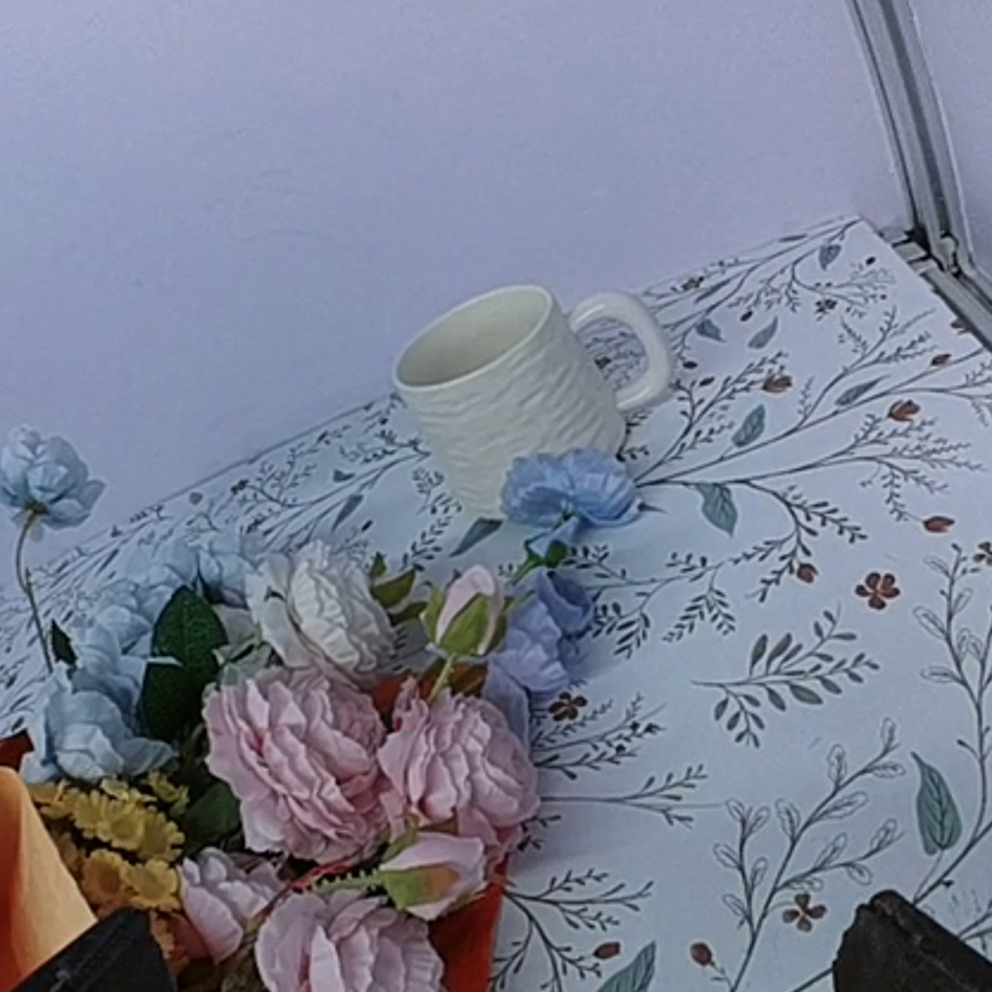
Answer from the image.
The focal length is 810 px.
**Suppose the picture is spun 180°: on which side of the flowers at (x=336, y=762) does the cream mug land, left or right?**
Left.

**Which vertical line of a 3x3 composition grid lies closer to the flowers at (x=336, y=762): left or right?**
Left.

